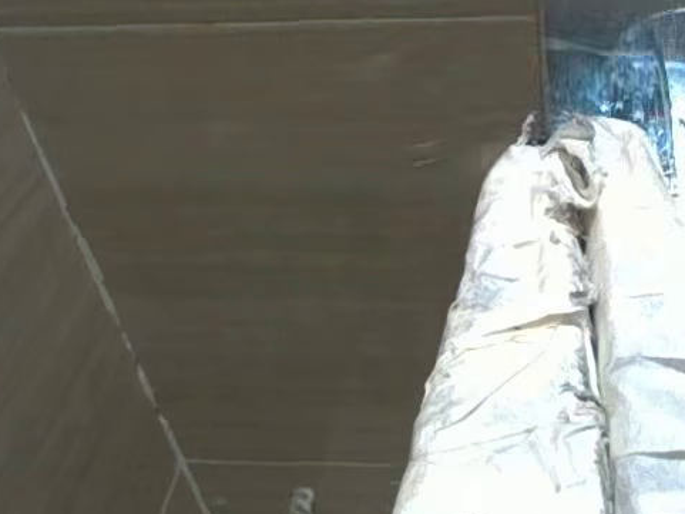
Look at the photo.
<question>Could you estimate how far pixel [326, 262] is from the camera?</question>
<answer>551 millimeters</answer>
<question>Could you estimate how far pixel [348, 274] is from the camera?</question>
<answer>553 millimeters</answer>
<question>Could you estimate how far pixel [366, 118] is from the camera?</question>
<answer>474 millimeters</answer>
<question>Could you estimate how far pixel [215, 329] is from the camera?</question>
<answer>611 millimeters</answer>
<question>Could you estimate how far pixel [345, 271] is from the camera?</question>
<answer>552 millimeters</answer>
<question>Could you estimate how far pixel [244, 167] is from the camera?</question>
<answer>513 millimeters</answer>
